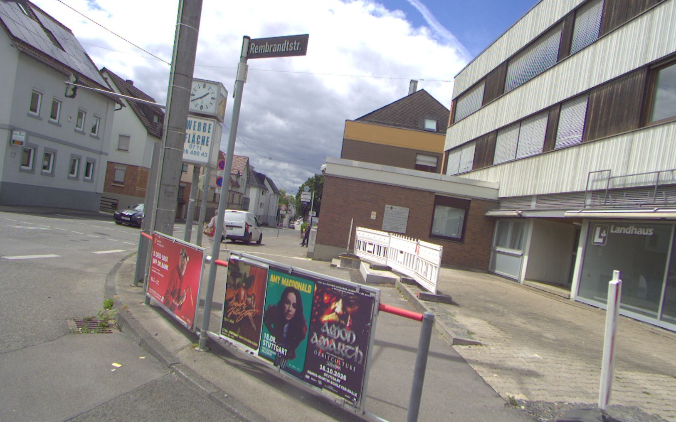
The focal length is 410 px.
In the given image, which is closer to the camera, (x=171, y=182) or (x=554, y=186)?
(x=171, y=182)

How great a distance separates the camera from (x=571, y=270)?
1447 centimetres

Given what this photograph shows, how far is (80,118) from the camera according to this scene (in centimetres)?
3101

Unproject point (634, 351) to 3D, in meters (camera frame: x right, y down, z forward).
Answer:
(4.70, 2.15, 6.51)

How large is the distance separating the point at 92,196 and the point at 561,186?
30.2 m

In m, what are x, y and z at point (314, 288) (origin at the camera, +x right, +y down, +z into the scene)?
(-0.55, 1.74, 9.49)

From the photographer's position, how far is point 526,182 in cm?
1519

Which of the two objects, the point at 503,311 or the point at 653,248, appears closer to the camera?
the point at 503,311

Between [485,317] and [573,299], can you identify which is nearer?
[485,317]

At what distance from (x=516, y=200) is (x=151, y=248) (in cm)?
1362

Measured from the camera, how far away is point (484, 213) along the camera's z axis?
17221 millimetres

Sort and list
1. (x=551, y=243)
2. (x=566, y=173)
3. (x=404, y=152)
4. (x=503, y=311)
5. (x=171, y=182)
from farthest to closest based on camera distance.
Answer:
(x=404, y=152), (x=551, y=243), (x=566, y=173), (x=503, y=311), (x=171, y=182)

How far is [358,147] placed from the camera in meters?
36.7

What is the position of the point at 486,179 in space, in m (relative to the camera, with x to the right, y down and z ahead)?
(6.68, -1.37, 18.67)

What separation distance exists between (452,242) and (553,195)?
4.57m

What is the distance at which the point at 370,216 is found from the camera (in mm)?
17266

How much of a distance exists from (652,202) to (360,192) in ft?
32.5

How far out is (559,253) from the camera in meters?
14.6

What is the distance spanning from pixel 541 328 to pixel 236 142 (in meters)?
6.13

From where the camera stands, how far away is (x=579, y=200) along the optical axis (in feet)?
40.6

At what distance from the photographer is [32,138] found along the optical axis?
23.8m

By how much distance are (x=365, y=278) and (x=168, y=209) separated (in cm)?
643

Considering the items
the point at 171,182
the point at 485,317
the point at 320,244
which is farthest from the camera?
the point at 320,244
